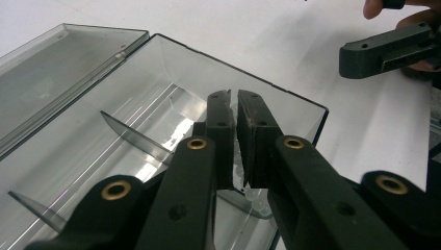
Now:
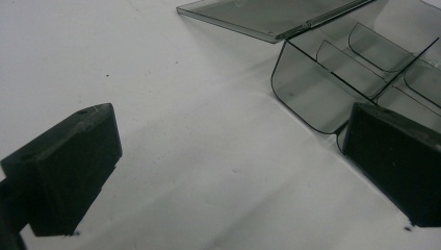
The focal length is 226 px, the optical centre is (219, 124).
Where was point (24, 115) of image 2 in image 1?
out of view
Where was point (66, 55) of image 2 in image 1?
out of view
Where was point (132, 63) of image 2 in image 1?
out of view
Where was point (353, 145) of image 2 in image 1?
on the gripper
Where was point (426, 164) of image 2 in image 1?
on the gripper
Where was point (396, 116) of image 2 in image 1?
on the gripper
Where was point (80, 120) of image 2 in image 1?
on the gripper
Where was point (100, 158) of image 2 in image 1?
on the gripper
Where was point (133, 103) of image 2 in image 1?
out of view
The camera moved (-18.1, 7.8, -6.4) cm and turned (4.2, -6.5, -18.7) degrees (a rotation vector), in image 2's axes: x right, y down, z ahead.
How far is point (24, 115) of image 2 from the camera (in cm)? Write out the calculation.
Match in image 1: out of view, so can't triangulate
Depth by eye ≈ 13.2 cm
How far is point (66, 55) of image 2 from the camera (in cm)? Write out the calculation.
Match in image 1: out of view, so can't triangulate
Depth by eye ≈ 16.4 cm
